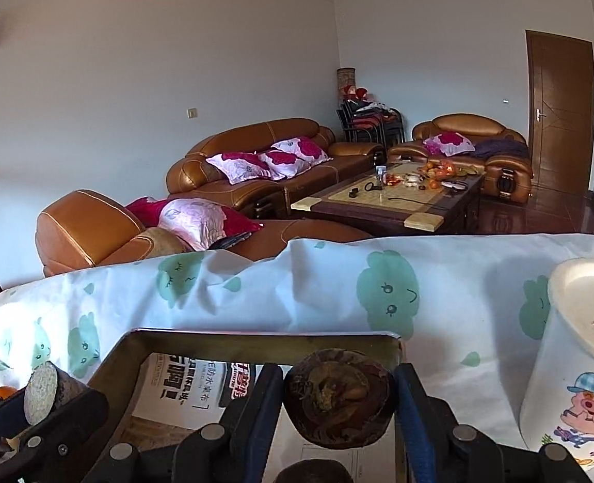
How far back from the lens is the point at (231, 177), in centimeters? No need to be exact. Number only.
232
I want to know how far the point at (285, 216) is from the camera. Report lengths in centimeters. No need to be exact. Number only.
235
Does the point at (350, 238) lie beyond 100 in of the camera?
no
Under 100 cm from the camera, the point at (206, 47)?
no
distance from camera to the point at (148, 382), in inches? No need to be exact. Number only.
8
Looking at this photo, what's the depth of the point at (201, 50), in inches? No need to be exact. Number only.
100
